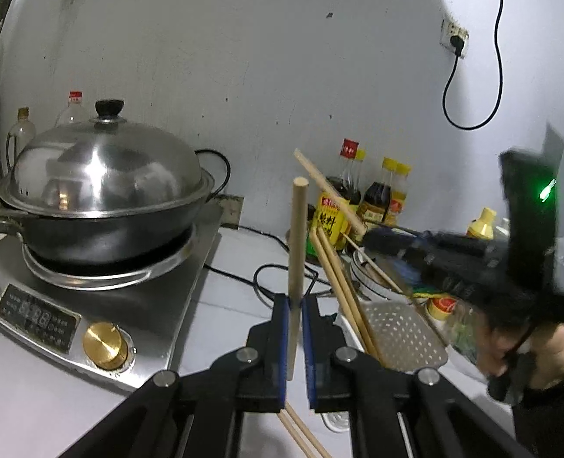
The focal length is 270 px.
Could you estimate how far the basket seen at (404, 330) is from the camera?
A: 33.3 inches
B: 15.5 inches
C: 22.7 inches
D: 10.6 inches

D

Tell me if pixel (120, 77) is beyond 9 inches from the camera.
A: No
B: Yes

B

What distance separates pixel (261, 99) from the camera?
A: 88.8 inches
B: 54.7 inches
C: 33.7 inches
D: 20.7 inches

D

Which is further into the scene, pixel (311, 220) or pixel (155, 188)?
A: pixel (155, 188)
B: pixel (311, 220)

B

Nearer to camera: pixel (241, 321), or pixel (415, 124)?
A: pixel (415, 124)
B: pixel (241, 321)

B

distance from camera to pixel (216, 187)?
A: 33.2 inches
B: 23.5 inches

B

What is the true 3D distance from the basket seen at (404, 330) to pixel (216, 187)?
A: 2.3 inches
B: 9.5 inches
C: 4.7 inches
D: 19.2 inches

D

